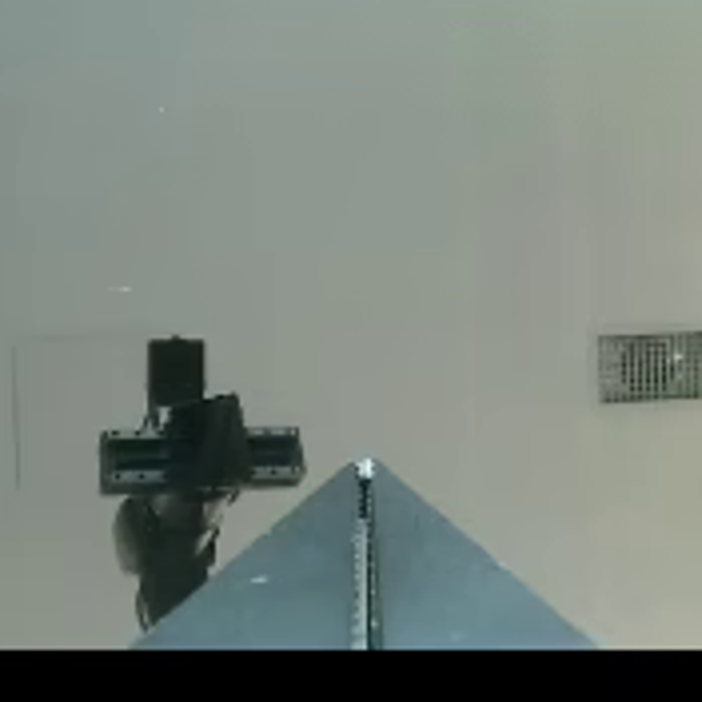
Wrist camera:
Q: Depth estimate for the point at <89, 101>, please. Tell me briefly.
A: Its depth is about 37.6 cm.
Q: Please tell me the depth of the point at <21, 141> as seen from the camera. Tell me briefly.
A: Depth: 37.2 cm.
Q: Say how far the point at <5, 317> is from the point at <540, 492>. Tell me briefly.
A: Straight line: 23.4 cm.
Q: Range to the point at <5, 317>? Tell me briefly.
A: Approximately 37.0 cm.
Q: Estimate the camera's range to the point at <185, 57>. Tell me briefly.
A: Roughly 38.2 cm from the viewpoint.
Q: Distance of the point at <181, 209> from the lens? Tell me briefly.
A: Close to 38.0 cm.
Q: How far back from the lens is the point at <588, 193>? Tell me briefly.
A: Roughly 40.8 cm.
